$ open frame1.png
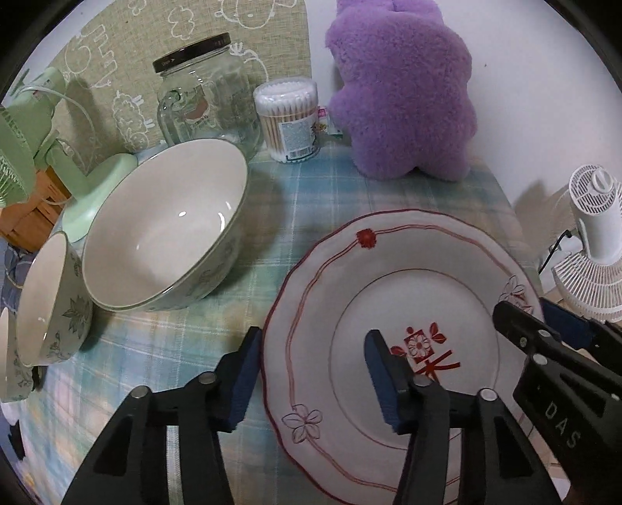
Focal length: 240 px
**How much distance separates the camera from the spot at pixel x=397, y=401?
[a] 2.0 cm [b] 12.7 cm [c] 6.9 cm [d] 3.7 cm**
c

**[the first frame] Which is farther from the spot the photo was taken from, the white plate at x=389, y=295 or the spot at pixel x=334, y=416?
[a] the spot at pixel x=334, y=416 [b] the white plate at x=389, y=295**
b

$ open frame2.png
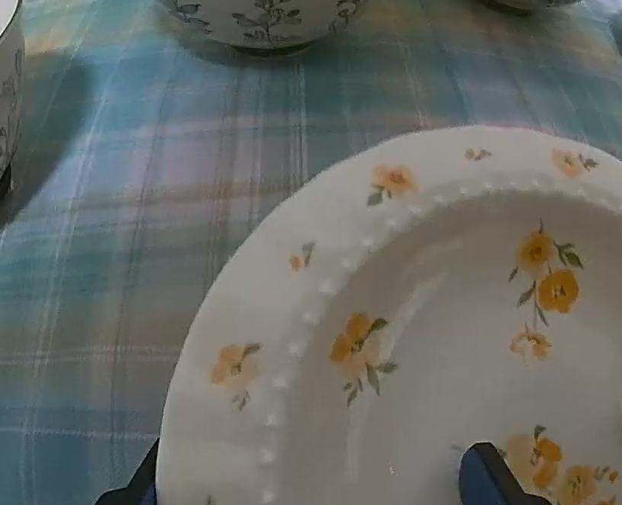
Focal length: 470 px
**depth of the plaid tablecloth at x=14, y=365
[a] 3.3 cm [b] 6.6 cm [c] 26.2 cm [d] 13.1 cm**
d

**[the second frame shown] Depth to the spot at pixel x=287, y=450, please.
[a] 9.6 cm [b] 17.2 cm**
a

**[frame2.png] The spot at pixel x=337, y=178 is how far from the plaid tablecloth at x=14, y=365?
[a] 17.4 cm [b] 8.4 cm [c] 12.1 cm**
c

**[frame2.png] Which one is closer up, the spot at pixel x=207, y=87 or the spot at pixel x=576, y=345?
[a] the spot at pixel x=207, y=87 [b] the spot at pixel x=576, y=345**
b

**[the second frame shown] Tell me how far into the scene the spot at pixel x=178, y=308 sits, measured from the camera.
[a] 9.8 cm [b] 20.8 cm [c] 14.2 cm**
c

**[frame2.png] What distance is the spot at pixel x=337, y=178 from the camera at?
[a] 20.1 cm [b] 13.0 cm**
b

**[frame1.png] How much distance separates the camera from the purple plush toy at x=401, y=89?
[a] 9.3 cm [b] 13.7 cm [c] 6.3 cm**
b

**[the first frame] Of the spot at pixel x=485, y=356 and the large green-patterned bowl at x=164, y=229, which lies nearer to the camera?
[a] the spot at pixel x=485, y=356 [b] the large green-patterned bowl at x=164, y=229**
a

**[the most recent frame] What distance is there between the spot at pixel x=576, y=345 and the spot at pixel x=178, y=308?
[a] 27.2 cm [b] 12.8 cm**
b

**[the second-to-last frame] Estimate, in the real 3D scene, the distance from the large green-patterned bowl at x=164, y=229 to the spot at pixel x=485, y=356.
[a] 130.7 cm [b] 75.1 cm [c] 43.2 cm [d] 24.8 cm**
d

